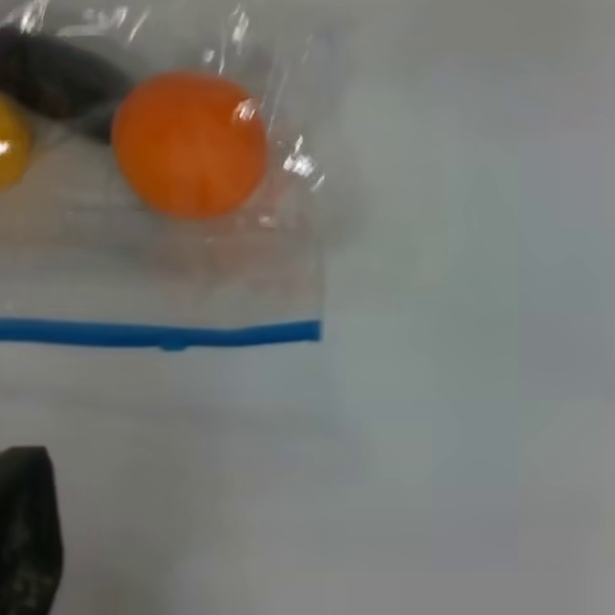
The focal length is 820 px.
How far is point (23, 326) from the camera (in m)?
0.459
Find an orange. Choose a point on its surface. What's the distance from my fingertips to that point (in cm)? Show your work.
Where the fingertips would meet: at (365, 497), depth: about 12.0 cm
Orange: at (189, 146), depth: about 40.7 cm
Ahead = object depth - fingertip depth = 40.7 - 12.0 = 28.7 cm
Right of the fingertips: about -8.2 cm
Down from the fingertips: about -10.3 cm
Distance = sqrt(ahead^2 + right^2 + down^2) = sqrt(28.7^2 + (-8.2)^2 + (-10.3)^2) = 31.6 cm
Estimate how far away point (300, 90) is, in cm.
47.1
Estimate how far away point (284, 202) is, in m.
0.453
